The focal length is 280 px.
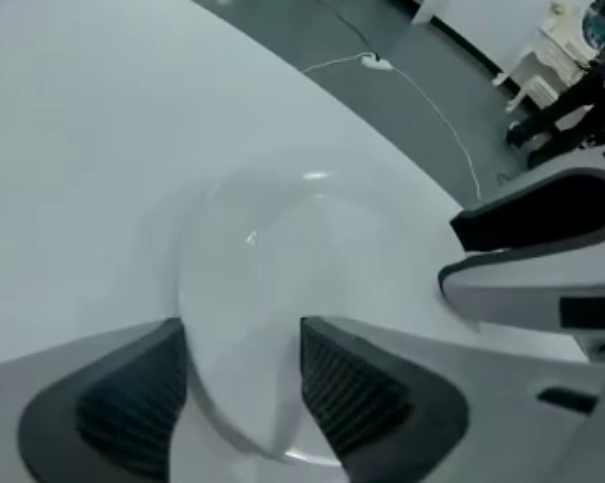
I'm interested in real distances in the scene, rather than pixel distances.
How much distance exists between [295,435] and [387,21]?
3.079 meters

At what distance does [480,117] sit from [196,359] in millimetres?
2559

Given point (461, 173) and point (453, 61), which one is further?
point (453, 61)

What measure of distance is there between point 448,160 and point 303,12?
1536mm

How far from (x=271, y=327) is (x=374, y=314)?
0.156 ft

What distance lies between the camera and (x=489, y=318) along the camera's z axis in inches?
4.81

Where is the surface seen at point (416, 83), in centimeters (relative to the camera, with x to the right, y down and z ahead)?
(86.3, -108.7, 182.3)

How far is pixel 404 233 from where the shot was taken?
0.484ft

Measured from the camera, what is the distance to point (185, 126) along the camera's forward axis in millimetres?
145

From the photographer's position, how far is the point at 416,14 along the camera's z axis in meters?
2.352

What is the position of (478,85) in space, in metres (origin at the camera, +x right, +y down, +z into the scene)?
(1.687, -1.334, 2.241)

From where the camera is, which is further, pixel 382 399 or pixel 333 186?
pixel 333 186

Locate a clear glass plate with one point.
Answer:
[303, 271]

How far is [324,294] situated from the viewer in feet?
0.420

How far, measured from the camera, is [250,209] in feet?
0.438

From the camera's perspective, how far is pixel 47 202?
0.101 m

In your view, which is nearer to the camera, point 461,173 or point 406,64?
point 461,173

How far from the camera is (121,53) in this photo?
5.79 inches
